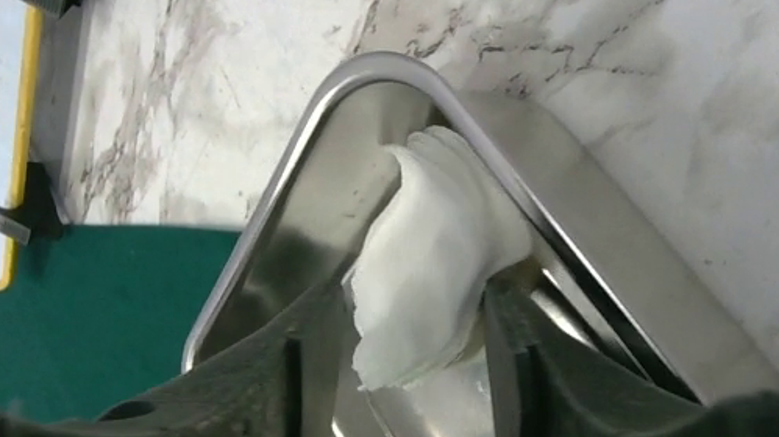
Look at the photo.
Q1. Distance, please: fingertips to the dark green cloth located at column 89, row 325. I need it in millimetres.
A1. About 309 millimetres

